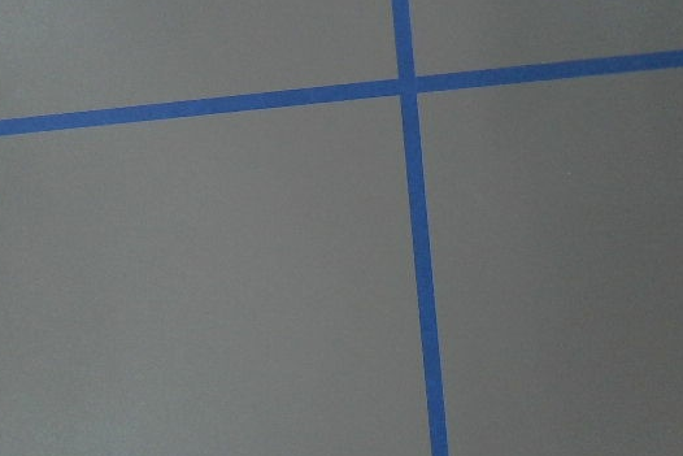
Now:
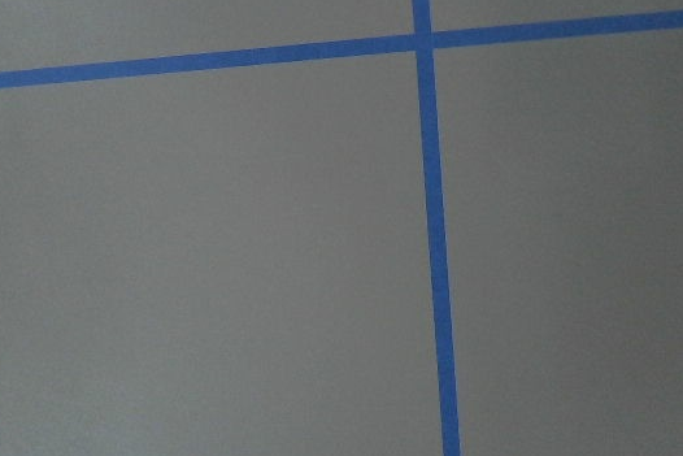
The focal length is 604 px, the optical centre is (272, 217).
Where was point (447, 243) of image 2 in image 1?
[435, 282]
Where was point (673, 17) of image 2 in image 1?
[650, 59]
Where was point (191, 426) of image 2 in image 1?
out of view
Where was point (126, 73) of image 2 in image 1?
[119, 120]
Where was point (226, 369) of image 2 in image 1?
[221, 408]
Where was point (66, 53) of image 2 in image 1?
[61, 102]
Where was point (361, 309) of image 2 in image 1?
[352, 347]
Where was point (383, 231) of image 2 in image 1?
[372, 271]
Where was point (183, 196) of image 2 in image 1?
[177, 239]
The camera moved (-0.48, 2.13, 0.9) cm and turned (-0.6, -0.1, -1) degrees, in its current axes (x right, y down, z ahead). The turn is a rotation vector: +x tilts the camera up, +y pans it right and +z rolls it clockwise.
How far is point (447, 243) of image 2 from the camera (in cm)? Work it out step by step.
Same point in image 1: (435, 282)
Lens distortion: small
Without the rotation = (435, 282) rotated by (0.6, 0.1, 1) degrees = (435, 278)
Shift in y = 278 - 243 = 35 px
Pixels from centre = 278 - 217 = 61 px
Depth = (focal length · move down - pixels from centre · move ahead) / shift = (604 · 2.13 - 61 · 0.9) / 35 = (1286.52 - 54.9) / 35 = 1231.62 / 35 = 35.2 cm
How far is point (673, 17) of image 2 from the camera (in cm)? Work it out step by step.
Same point in image 1: (650, 59)
Lens distortion: small
Without the rotation = (650, 59) rotated by (0.6, 0.1, 1) degrees = (655, 59)
Shift in y = 59 - 17 = 42 px
Pixels from centre = 59 - 217 = -158 px
Depth = (focal length · move down - pixels from centre · move ahead) / shift = (604 · 2.13 - (-158) · 0.9) / 42 = (1286.52 - (-142.2)) / 42 = 1428.72 / 42 = 34.0 cm
